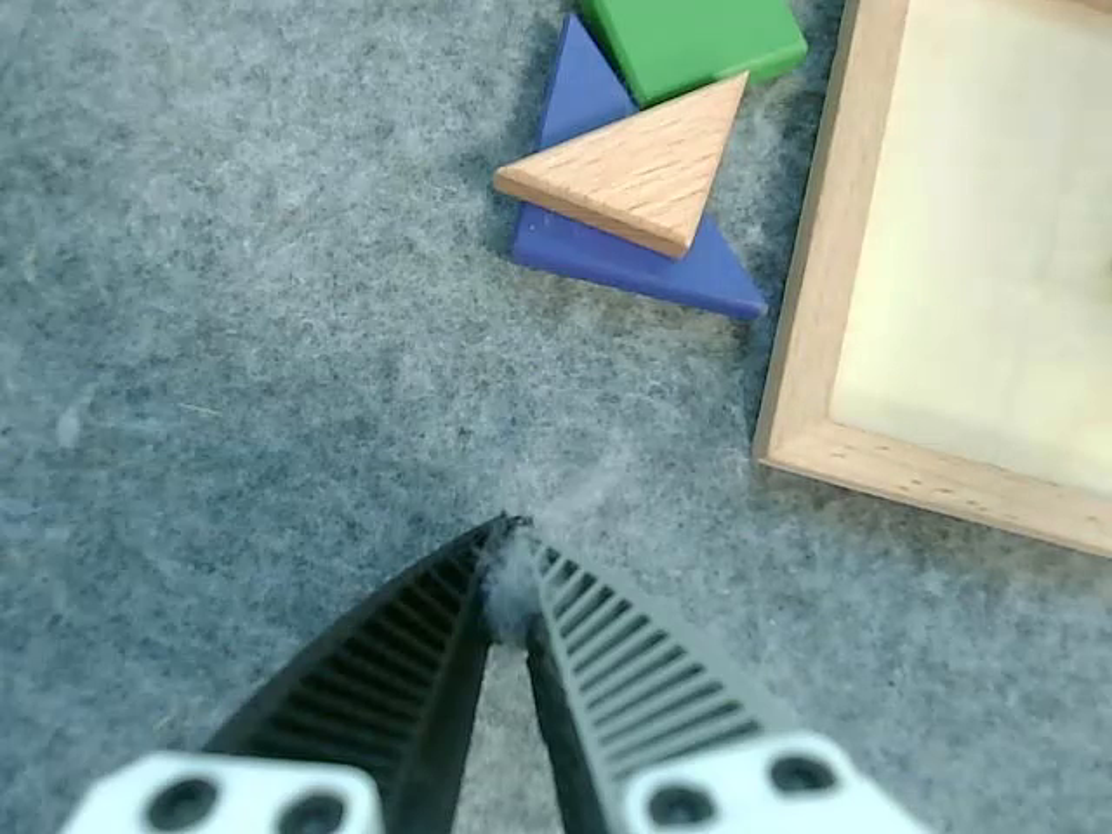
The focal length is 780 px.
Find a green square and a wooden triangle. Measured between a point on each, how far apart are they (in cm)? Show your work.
Green square: pixel (669, 47), depth ≈ 14.5 cm
Wooden triangle: pixel (635, 178), depth ≈ 13.2 cm
Difference across the image ≈ 2.9 cm
Depth difference = 14.5 - 13.2 = 1.3 cm
Straight-line distance = √(difference across the image² + depth difference²) = √(2.9² + 1.3²) = 3.2 cm
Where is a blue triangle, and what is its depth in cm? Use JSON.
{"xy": [584, 99], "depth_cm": 14.2}
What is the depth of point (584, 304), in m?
0.146
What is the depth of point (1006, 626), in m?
0.144
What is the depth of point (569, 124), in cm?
14.0
